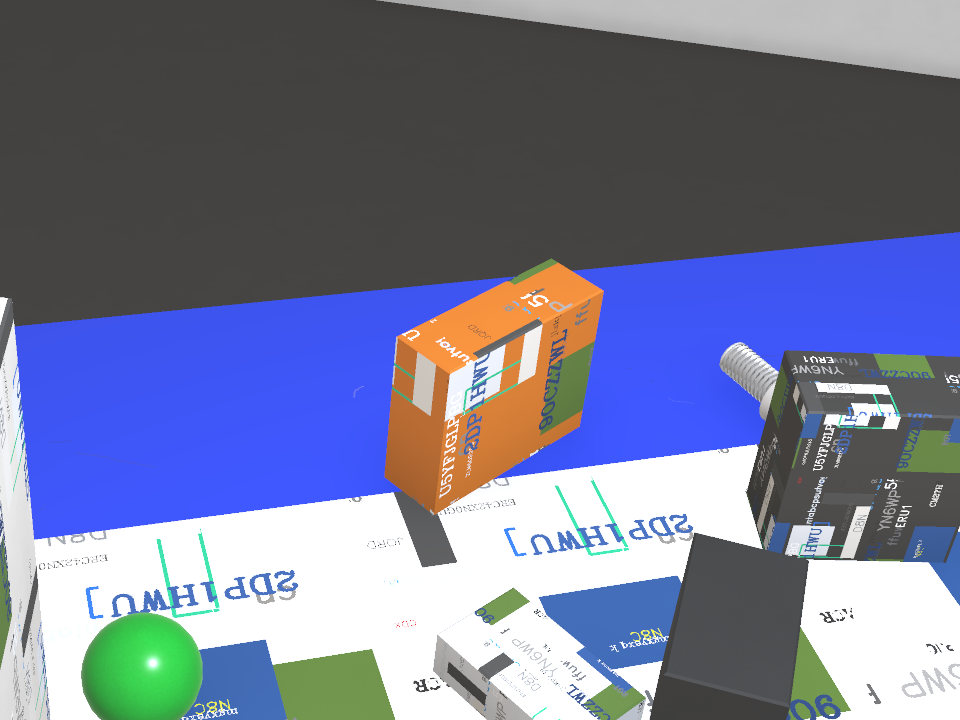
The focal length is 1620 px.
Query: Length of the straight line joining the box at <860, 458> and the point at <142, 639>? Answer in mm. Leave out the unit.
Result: 273
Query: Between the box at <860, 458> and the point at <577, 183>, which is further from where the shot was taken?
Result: point at <577, 183>
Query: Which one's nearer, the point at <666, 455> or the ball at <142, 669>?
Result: ball at <142, 669>
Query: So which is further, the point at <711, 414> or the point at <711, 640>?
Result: point at <711, 414>
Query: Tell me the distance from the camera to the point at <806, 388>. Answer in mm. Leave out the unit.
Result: 610
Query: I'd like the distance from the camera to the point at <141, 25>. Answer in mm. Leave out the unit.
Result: 2778
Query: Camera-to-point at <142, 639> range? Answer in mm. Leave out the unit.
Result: 528
